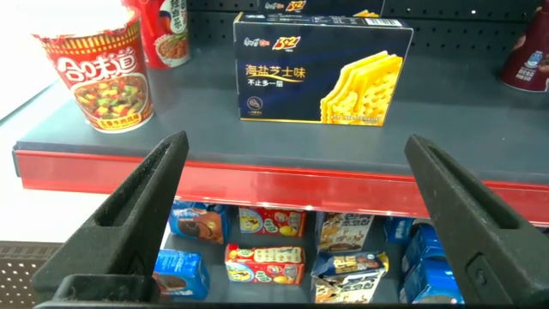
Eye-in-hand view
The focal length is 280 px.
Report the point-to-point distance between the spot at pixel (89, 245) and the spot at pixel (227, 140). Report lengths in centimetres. Around 20.2 centimetres
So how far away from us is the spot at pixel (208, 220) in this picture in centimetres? Around 57.5 centimetres
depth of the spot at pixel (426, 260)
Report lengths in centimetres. Around 47.9 centimetres
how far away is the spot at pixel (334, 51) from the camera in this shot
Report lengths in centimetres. Around 24.5 centimetres
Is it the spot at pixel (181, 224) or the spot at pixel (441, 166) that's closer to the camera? The spot at pixel (441, 166)
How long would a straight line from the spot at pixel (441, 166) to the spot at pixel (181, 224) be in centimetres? Around 56.7 centimetres
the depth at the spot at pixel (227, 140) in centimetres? Around 26.9 centimetres
